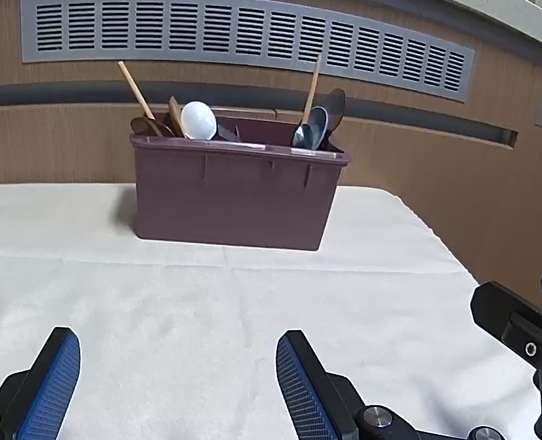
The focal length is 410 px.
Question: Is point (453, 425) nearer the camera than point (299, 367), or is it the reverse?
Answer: Point (299, 367).

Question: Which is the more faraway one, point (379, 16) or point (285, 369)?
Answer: Point (379, 16).

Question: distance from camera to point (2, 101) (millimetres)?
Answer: 394 mm.

